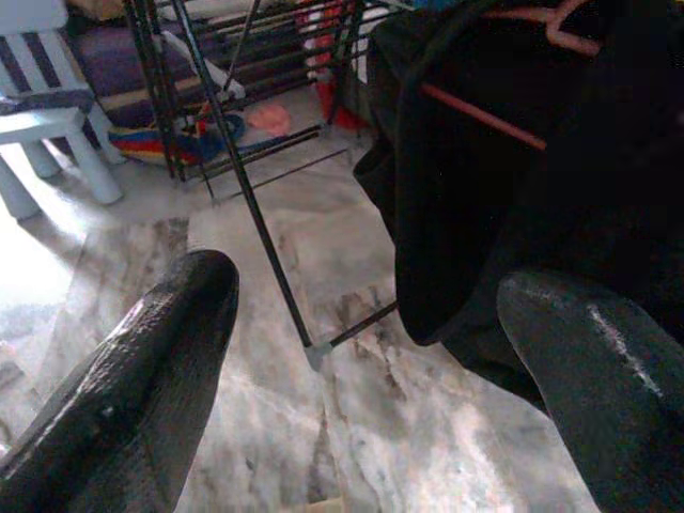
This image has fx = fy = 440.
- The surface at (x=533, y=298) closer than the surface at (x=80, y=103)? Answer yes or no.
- yes
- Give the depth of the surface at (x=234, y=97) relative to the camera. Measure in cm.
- 69.4 cm
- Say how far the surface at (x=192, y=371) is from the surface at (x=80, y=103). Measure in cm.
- 141.6 cm
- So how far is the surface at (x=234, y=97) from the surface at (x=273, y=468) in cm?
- 63.4 cm
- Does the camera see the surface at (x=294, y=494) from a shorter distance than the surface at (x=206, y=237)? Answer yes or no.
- yes
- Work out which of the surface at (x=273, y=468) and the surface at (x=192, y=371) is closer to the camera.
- the surface at (x=192, y=371)
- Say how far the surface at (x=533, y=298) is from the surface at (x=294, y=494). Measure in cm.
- 76.3 cm
